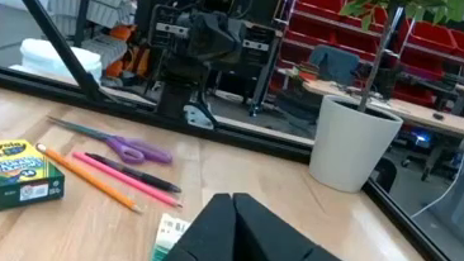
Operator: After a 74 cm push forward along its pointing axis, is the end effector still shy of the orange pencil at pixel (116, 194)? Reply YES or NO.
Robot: NO.
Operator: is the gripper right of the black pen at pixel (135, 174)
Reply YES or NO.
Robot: YES.
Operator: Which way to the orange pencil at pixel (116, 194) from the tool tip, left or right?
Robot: Left.
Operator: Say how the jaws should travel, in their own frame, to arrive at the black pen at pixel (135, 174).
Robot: Left by 8.1 cm / down by 17.7 cm / forward by 39.2 cm.
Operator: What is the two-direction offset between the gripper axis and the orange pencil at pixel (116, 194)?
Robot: Left by 9.5 cm / down by 17.2 cm.
